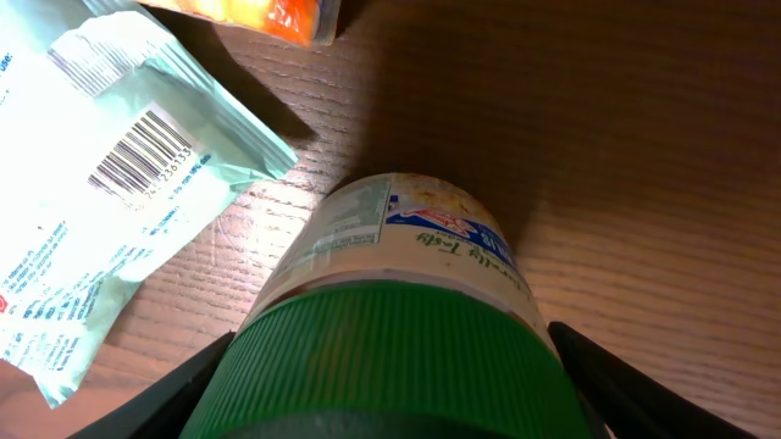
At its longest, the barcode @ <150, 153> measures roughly 22 mm.
